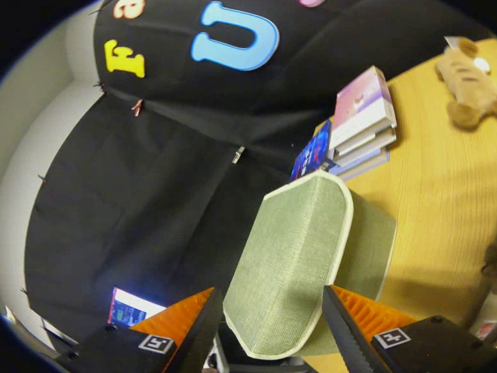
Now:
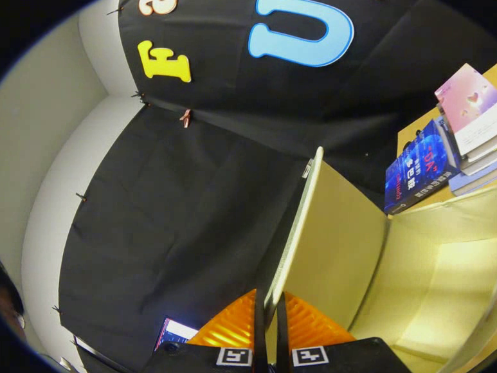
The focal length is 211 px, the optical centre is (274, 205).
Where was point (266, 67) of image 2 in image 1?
[204, 69]
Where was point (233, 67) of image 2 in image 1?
[178, 67]
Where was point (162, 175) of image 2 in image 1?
[113, 159]
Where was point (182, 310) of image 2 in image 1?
[128, 281]
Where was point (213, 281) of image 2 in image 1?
[152, 254]
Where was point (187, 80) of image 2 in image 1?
[141, 75]
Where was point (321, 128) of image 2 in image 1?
[252, 120]
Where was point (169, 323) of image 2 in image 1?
[117, 292]
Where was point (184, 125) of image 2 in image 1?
[135, 113]
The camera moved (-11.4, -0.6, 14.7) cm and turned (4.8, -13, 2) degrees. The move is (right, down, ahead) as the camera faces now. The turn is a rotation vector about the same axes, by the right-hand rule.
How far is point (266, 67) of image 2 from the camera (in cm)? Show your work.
Match in image 1: (204, 69)
Lens distortion: too large to triangulate
Estimated depth ≈ 60.6 cm
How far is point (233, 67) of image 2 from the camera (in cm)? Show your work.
Match in image 1: (178, 67)
Lens distortion: too large to triangulate
Estimated depth ≈ 64.0 cm
